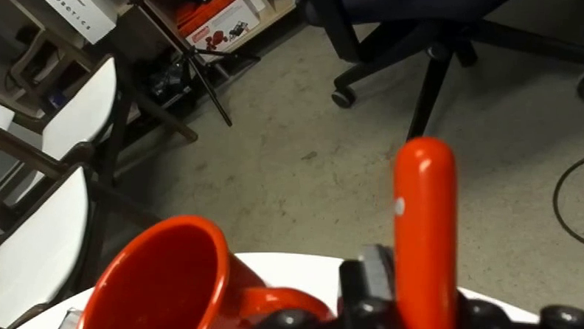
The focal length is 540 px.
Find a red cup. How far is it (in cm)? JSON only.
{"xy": [178, 299], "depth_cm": 28.6}
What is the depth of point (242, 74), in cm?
227.6
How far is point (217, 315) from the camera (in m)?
0.213
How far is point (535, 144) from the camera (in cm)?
119.3
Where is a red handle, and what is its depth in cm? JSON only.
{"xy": [423, 174], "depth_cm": 11.5}
